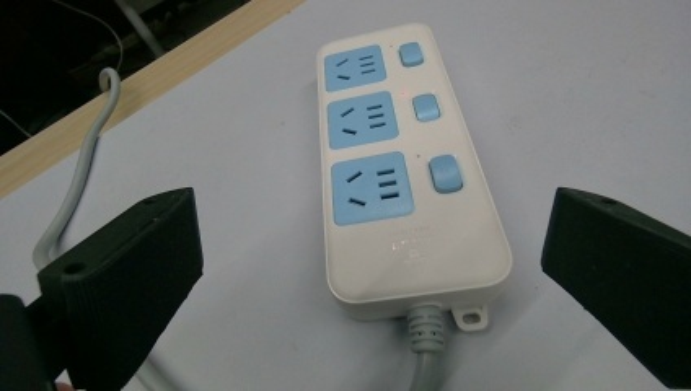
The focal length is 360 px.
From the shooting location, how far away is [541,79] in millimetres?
207

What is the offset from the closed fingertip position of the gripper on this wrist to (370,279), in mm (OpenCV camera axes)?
(0, 30, 24)

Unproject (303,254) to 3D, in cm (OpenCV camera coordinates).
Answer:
(-2.1, 3.0, 17.9)

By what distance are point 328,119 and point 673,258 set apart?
14.9cm

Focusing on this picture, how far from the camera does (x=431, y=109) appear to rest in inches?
6.84

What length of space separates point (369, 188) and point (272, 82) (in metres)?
0.146

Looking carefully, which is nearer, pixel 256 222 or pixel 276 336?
pixel 276 336

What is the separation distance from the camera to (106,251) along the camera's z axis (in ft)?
0.206

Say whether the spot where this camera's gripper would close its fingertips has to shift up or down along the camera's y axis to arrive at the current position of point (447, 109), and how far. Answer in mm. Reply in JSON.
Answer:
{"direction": "up", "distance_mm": 44}

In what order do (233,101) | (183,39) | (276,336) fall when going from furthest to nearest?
(183,39) > (233,101) > (276,336)

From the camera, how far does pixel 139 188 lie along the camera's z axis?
230 mm

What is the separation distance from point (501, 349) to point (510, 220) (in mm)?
58

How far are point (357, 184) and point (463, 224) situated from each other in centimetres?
4.8

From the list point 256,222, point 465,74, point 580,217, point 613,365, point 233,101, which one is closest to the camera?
point 580,217

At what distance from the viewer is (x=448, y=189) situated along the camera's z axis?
0.147 meters

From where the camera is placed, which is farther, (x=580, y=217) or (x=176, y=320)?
(x=176, y=320)

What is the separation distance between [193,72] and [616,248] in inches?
13.63

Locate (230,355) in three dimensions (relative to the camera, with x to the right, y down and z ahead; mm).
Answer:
(-52, 72, 159)

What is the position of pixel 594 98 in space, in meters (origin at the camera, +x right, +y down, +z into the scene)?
(0.136, -0.053, 0.192)

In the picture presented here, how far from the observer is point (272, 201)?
0.201 metres

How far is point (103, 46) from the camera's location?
138.7 cm

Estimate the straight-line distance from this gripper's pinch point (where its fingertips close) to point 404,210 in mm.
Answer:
39

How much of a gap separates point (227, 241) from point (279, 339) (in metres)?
0.063

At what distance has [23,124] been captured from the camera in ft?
4.003

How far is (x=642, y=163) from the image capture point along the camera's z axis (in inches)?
6.54

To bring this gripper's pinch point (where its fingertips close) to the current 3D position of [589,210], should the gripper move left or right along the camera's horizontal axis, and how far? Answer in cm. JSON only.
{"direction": "right", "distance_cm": 4.5}

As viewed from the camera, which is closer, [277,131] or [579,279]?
[579,279]
